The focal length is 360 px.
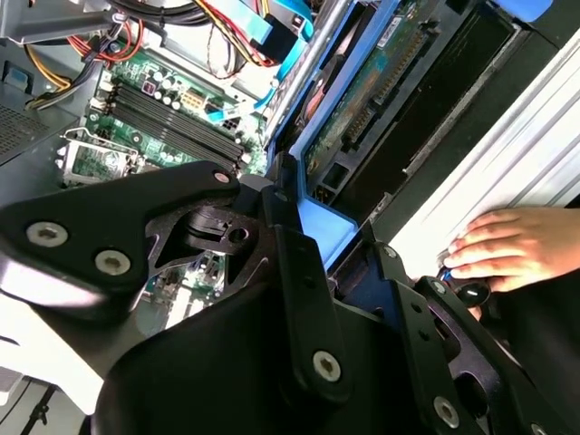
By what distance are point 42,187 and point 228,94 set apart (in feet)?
0.67

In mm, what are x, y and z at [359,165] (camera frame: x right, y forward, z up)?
(27, 136, 19)

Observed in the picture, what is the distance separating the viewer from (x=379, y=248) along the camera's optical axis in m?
0.13

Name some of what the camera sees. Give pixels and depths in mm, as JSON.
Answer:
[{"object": "disk", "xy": [323, 228], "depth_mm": 137}]

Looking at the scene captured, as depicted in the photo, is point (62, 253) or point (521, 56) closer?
point (62, 253)

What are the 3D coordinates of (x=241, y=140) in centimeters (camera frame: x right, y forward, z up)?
(-4.7, 35.6, 7.5)

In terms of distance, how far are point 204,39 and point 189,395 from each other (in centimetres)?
33.1

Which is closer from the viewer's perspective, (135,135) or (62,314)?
(62,314)

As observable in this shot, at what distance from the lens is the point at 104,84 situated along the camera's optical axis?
0.32 m

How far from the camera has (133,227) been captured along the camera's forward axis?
0.250ft

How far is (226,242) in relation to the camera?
0.361 feet

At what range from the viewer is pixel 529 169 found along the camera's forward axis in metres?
0.40

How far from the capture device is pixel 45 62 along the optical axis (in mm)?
331

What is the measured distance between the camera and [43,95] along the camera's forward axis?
32.2 centimetres

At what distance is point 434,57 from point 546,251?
38.1 centimetres

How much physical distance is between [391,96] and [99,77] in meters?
0.30

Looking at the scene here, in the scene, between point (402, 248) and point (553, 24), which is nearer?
point (553, 24)

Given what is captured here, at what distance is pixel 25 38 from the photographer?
0.646 ft
